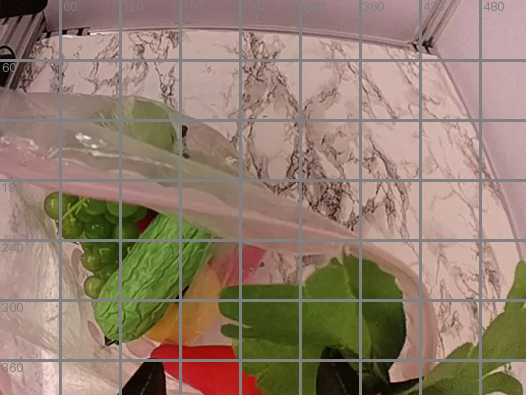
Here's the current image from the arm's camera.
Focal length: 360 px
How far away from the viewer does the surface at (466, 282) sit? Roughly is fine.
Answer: About 39 centimeters
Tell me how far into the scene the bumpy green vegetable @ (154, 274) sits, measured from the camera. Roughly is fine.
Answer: About 19 centimeters
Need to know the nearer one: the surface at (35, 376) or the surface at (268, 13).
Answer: The surface at (35, 376)
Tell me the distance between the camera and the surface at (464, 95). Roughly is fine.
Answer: About 55 centimeters
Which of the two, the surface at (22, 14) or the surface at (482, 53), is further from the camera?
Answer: The surface at (482, 53)
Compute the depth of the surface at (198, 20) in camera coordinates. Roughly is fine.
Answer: About 55 centimeters
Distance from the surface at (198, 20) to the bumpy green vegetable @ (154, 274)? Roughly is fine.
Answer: About 50 centimeters
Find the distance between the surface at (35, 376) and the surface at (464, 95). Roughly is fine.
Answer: About 73 centimeters
